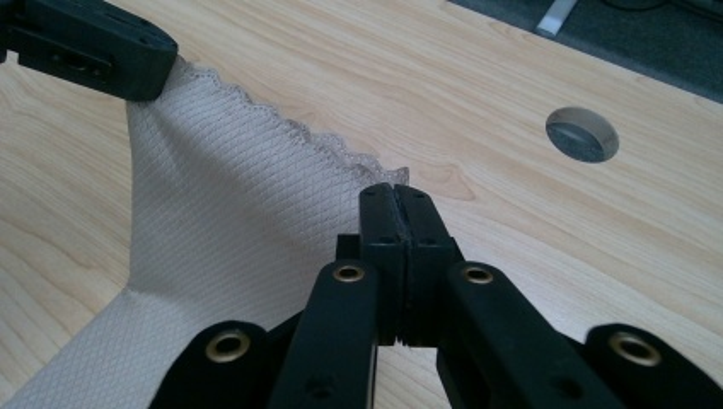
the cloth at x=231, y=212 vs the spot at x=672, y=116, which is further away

The spot at x=672, y=116 lies farther out.

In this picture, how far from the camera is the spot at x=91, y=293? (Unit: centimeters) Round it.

Its depth is about 20 centimeters.

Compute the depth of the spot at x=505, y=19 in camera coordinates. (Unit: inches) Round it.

I'd estimate 51 inches.

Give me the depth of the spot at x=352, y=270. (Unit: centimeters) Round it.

Somewhere near 7 centimeters.

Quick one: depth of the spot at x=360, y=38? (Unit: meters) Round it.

The camera is 0.30 meters from the spot at x=360, y=38.

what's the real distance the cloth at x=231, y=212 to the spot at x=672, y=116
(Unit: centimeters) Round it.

Somewhere around 31 centimeters.

